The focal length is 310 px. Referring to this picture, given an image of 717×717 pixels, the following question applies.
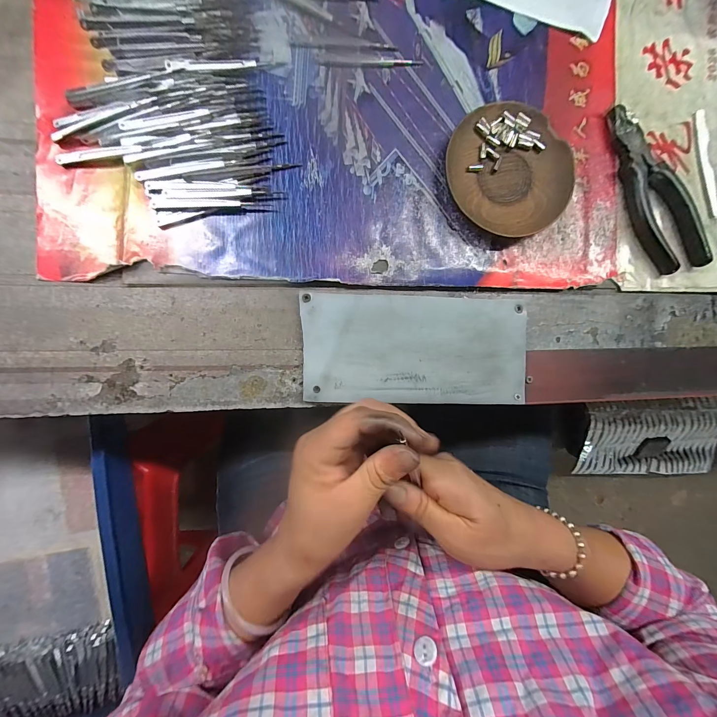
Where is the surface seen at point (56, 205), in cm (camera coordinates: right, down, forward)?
(-24.2, -12.2, 25.2)

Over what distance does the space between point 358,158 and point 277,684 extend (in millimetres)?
381

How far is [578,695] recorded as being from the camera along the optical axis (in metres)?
0.180

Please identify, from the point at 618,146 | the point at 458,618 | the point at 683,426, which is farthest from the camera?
the point at 683,426

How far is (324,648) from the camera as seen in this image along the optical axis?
0.198m

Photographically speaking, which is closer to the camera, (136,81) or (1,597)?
(136,81)

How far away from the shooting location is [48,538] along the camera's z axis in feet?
1.302

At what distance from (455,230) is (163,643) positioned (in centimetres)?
41.4

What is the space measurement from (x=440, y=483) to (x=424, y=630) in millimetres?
97

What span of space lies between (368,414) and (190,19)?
0.320 m

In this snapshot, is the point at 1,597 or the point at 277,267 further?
the point at 1,597

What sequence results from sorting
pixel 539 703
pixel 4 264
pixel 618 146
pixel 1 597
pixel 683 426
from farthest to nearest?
1. pixel 683 426
2. pixel 1 597
3. pixel 618 146
4. pixel 4 264
5. pixel 539 703

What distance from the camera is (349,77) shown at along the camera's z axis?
0.903 feet

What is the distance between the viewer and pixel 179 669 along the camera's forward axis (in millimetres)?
231

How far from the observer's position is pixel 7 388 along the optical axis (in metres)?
0.247

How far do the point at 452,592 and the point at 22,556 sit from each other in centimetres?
51.7

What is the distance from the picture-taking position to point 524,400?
0.284 metres

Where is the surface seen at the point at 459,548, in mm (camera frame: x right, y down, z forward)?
(67, 126, 207)

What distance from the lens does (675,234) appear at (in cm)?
30.8

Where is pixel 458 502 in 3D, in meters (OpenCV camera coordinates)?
(0.066, 0.095, 0.207)

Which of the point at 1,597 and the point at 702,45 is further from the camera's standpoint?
the point at 1,597

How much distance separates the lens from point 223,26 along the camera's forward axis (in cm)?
24.8

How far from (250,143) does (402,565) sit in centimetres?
37.0
